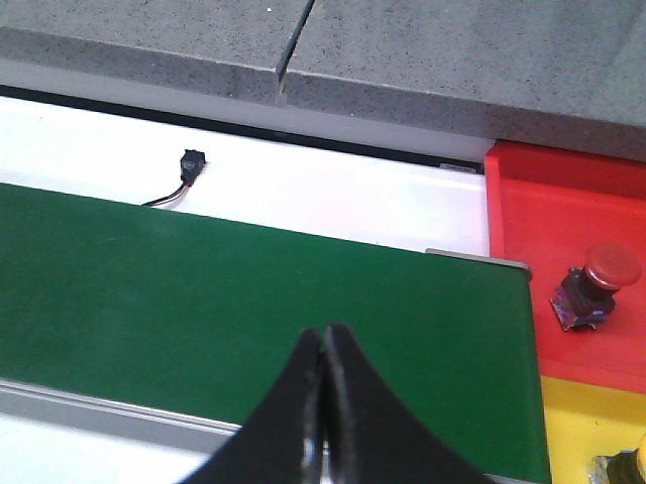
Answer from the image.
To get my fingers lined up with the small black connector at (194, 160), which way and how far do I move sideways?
left: 5.3 inches

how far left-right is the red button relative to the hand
right: 8.2 inches

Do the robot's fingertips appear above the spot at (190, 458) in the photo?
yes

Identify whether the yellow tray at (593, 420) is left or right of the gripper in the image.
right

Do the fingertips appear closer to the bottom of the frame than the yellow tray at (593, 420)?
no

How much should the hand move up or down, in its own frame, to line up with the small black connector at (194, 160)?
down: 1.6 inches

